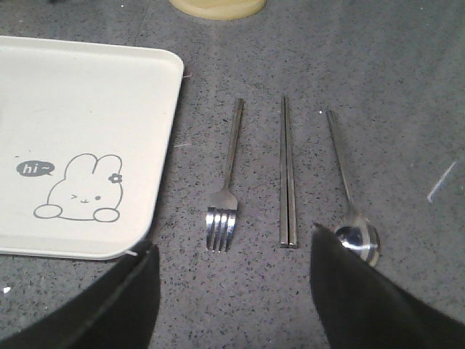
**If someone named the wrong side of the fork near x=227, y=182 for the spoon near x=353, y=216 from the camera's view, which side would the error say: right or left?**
left

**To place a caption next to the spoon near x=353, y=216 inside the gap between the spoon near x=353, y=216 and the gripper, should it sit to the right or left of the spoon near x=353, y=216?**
left

